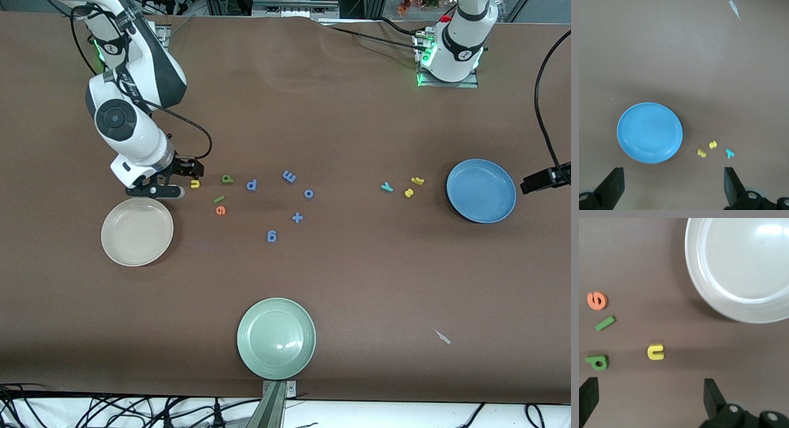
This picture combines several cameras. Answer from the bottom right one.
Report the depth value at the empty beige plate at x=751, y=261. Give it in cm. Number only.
23.5
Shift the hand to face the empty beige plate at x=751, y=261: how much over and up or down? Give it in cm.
12.6 to the right; 12.5 up
